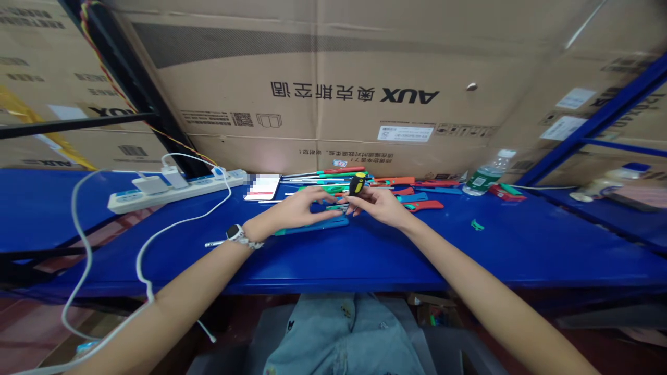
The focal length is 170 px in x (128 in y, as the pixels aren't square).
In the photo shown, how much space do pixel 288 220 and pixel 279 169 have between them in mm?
327

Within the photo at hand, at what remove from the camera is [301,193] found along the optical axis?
313 mm

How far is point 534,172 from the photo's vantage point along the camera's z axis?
594 mm

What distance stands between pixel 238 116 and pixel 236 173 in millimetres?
208

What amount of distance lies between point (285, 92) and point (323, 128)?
0.131 m

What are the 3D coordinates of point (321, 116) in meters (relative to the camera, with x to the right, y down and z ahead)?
(-0.045, -0.239, 0.425)

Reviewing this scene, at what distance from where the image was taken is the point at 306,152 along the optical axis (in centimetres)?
50.1

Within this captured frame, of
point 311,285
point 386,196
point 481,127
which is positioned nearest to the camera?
point 386,196

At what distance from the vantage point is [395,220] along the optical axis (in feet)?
0.916

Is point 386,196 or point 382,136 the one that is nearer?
point 386,196

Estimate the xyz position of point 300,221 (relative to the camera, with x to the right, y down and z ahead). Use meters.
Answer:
(-0.065, 0.075, 0.281)

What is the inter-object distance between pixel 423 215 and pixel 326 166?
35.0 centimetres

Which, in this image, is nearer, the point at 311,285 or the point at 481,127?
the point at 311,285

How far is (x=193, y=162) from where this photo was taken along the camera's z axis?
506mm

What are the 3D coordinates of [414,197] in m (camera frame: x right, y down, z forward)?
(0.212, 0.036, 0.466)

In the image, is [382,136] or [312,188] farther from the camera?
[382,136]

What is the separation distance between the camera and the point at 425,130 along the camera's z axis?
1.488 feet

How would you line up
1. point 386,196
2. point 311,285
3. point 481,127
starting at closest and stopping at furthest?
point 386,196, point 311,285, point 481,127

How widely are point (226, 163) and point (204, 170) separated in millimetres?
73

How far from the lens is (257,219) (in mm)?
272

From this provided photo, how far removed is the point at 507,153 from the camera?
444 mm

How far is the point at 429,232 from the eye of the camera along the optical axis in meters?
0.268

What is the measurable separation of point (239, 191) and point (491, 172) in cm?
74.7
